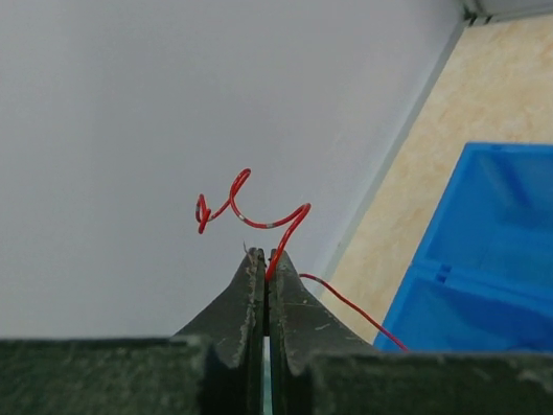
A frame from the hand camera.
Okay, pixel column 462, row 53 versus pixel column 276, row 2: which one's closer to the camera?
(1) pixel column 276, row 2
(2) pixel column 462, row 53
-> 1
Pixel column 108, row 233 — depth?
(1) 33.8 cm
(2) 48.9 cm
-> 2
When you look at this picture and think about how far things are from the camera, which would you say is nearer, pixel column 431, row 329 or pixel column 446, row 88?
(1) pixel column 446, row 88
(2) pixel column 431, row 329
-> 2
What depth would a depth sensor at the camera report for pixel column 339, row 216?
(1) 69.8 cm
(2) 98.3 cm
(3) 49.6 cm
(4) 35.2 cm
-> 1
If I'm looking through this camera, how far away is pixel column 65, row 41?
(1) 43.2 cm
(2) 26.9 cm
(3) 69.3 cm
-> 1
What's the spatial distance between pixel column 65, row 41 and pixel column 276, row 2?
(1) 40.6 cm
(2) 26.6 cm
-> 2
